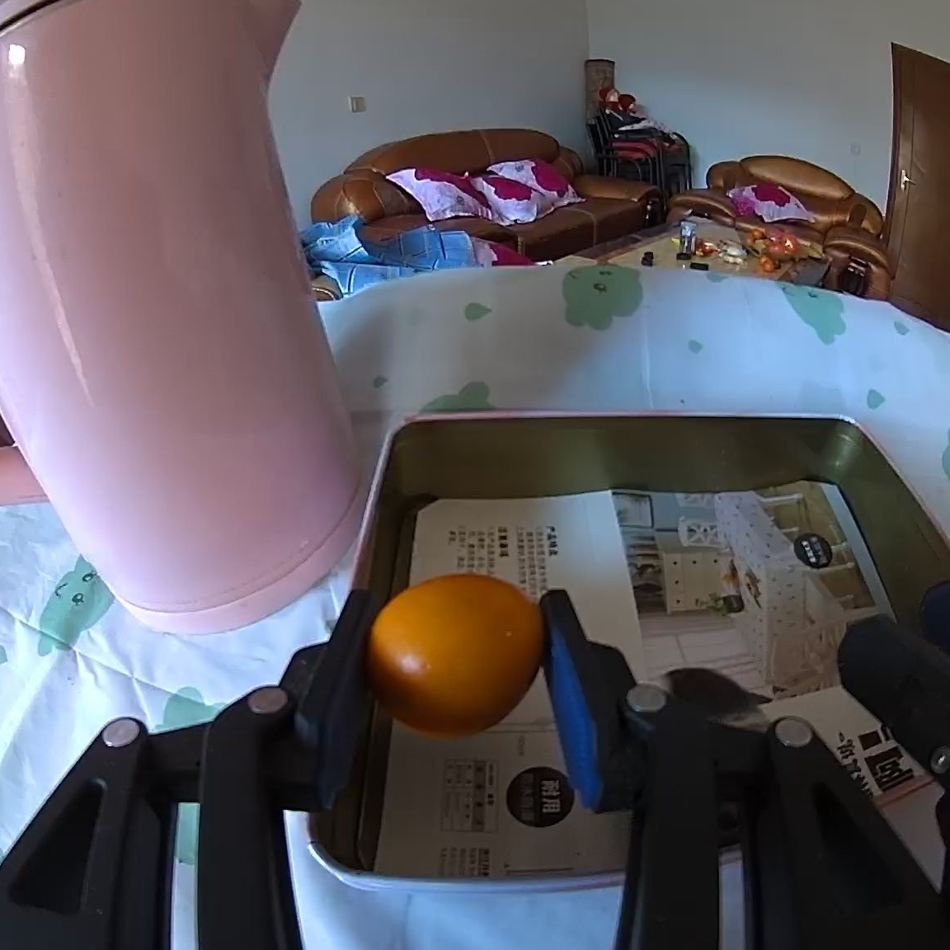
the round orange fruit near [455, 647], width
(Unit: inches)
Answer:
about 1.4 inches
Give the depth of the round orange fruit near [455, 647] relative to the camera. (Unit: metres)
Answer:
about 0.092 metres
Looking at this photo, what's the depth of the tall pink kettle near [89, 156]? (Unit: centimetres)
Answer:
about 8.2 centimetres
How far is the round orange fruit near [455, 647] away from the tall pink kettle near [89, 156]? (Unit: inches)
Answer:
about 5.7 inches
